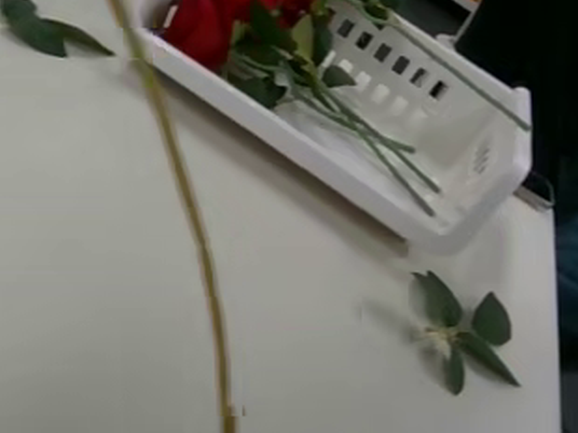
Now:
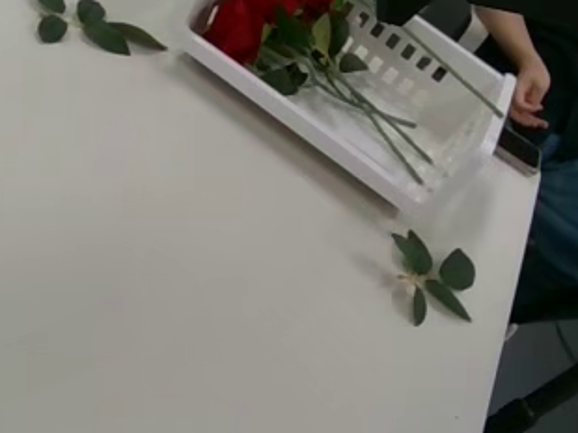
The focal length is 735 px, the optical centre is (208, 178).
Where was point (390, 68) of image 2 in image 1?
[380, 85]
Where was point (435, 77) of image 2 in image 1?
[433, 94]
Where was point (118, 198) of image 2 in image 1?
[49, 230]
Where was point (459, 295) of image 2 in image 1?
[499, 353]
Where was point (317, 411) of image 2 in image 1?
out of view
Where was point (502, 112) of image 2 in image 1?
[526, 124]
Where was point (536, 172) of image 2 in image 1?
[549, 207]
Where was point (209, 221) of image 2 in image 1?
[177, 260]
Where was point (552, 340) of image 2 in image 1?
hidden
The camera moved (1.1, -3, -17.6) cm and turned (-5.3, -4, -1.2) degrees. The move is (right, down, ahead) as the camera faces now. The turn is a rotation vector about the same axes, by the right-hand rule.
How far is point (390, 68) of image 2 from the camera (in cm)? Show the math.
In image 1: (380, 85)
Lens distortion: small
Corrected for the turn = (380, 85) rotated by (5.3, 4, 1.2) degrees = (441, 17)
Shift in x = 441 − 390 = 51 px
Pixels from centre = 441 − 208 = 233 px
Depth = (focal length × move right − pixels from centre × move ahead) / shift = (735 × 1.1 − 233 × (-17.6)) / 51 = (808.5 − (-4100.8)) / 51 = 4909.3 / 51 = 96.3 cm
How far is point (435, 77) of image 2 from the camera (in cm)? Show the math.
In image 1: (433, 94)
Lens distortion: small
Corrected for the turn = (433, 94) rotated by (5.3, 4, 1.2) degrees = (497, 27)
Shift in x = 497 − 435 = 62 px
Pixels from centre = 497 − 208 = 289 px
Depth = (focal length × move right − pixels from centre × move ahead) / shift = (735 × 1.1 − 289 × (-17.6)) / 62 = (808.5 − (-5086.4)) / 62 = 5894.9 / 62 = 95.1 cm
